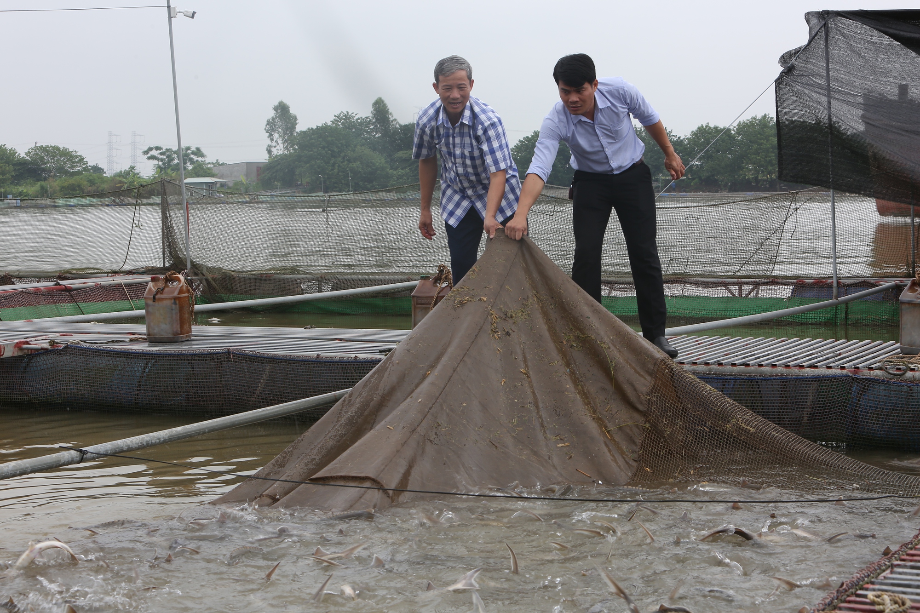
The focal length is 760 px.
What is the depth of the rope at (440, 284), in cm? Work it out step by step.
Edges: (443, 263), (432, 308)
Real span ≈ 31.5 cm
Apparent span = sqrt((443 - 432)^2 + (308 - 263)^2) = 46 px
Distance = focal length * real span / apparent span = 760 * 31.5 / 46 = 520.4 cm
